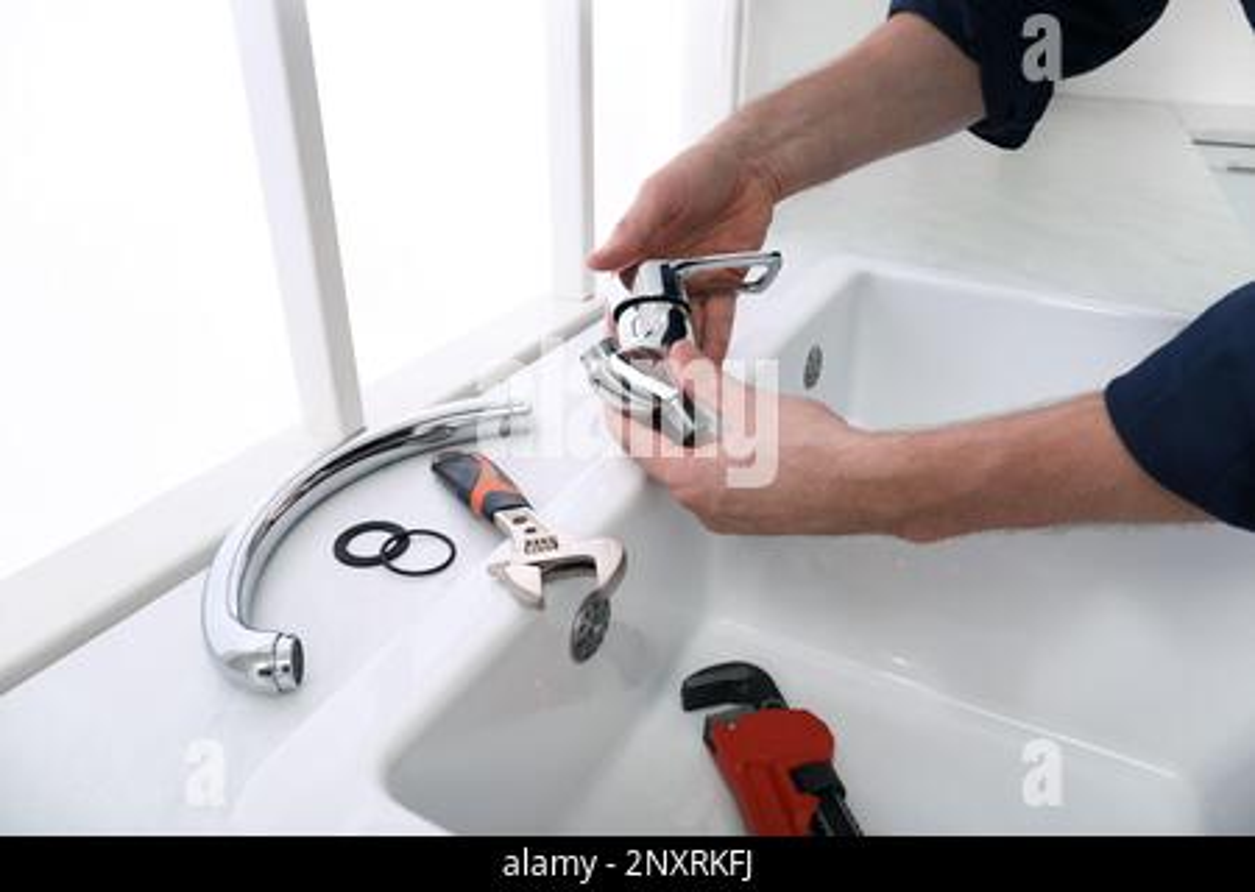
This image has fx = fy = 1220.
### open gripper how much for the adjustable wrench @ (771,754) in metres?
0.065 m.

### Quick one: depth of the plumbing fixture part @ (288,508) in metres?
0.690 m.

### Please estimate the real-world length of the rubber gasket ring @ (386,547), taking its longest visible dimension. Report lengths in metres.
0.043 m.

